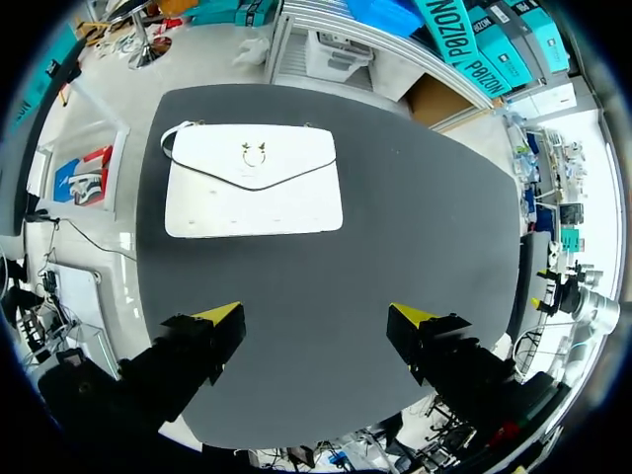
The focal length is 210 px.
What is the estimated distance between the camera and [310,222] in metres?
0.232

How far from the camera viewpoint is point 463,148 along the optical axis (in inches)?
16.72

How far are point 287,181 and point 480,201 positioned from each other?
534 mm

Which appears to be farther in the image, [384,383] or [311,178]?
[384,383]

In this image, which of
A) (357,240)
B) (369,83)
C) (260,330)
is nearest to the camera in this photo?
(260,330)

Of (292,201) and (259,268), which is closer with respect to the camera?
(292,201)

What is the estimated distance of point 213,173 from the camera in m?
0.196

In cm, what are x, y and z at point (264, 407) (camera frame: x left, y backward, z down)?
(9.0, -26.6, 30.2)

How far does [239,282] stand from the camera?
26.4 centimetres

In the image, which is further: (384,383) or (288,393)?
(384,383)

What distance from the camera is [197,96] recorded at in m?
0.240

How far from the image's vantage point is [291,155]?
0.731 feet

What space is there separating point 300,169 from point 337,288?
0.181m

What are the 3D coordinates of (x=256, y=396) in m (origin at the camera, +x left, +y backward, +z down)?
(0.099, -0.264, 0.270)

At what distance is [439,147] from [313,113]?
303 millimetres

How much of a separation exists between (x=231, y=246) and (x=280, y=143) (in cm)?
14.5

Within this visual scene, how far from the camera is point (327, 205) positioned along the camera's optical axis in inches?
9.39

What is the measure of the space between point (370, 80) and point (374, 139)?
47.27 inches

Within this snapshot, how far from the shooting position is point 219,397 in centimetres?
24.4

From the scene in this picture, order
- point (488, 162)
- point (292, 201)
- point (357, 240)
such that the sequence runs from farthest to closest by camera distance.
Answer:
point (488, 162), point (357, 240), point (292, 201)

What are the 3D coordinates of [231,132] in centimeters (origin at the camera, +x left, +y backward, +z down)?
(9.5, -20.2, -11.6)

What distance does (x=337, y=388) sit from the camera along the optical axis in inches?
12.12

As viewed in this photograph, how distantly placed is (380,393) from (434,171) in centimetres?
49.0
